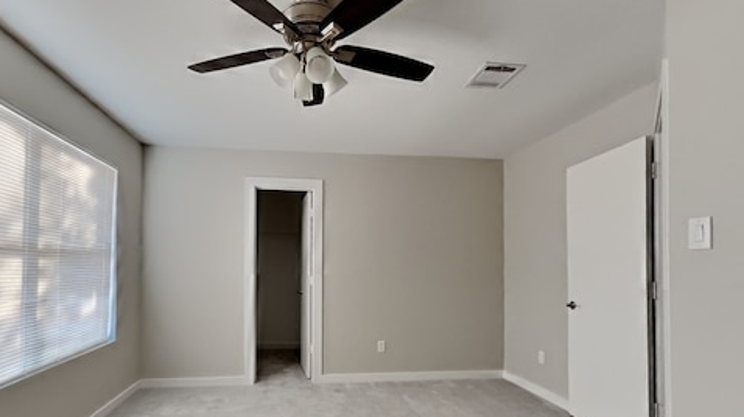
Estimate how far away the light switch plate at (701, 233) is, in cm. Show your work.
Endpoints: (700, 216), (700, 250)
Physical size ≈ 12.5 cm
Size in pixels = 250 - 216 = 34 px
Focal length ≈ 400 px
Depth = focal length * physical size / size in pixels = 400 * 12.5 / 34 = 147.1 cm
